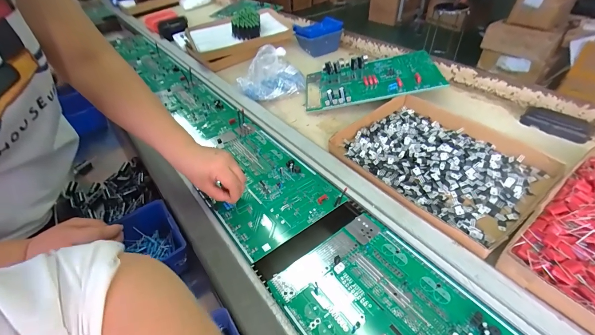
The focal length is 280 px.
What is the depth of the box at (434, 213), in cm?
49.6
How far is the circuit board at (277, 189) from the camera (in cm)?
51.5
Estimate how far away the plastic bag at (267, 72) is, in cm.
72.6
